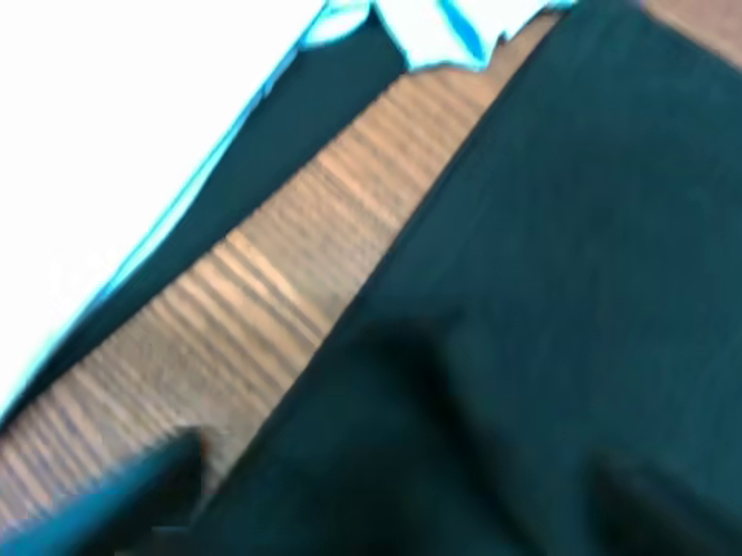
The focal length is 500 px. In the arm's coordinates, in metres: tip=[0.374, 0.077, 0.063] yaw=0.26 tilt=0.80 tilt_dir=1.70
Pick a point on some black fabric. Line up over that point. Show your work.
Black fabric: at (623, 300)
Where the gripper would land: (368, 455)
Gap right in the image ≈ 0.094 m
Gap up in the image ≈ 0.056 m
Image right, in the arm's axes = (cos(yaw), sin(yaw)) = (cos(0.26), sin(0.26)) = (0.966, 0.257)
Image up, in the arm's axes = (-sin(yaw), cos(yaw)) = (-0.257, 0.966)
Move = gap right × image right + gap up × image up = 0.094 × (0.966, 0.257) + 0.056 × (-0.257, 0.966) = (0.076, 0.078) m
Goal = tip + move = (0.374, 0.077) + (0.076, 0.078) = (0.450, 0.155) m
Distance to move = √(0.076² + 0.078²) = 0.109 m
Lined up before the move (within 0.02 m)? 0.109 ≥ 0.02, so no
